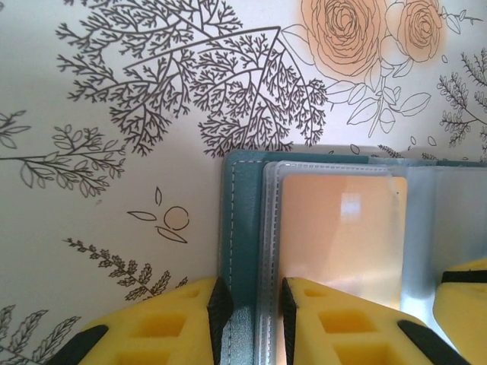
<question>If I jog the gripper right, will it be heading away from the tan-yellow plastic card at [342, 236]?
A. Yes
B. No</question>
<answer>B. No</answer>
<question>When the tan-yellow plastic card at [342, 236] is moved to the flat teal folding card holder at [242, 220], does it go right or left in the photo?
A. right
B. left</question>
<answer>B. left</answer>
